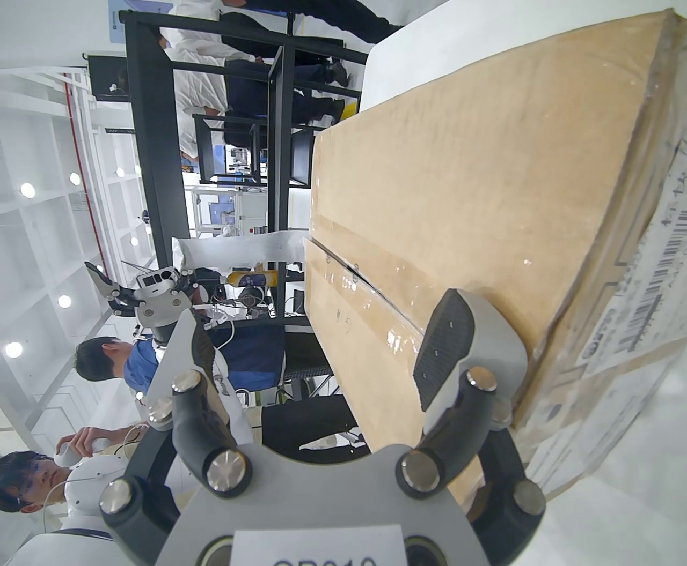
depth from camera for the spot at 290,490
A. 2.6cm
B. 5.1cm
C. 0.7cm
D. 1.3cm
B
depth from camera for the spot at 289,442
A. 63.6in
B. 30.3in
B
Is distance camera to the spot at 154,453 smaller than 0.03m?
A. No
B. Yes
A
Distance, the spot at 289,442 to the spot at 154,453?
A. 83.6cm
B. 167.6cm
A
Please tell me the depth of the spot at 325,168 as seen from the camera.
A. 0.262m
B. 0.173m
A
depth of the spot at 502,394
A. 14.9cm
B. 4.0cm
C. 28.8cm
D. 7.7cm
D
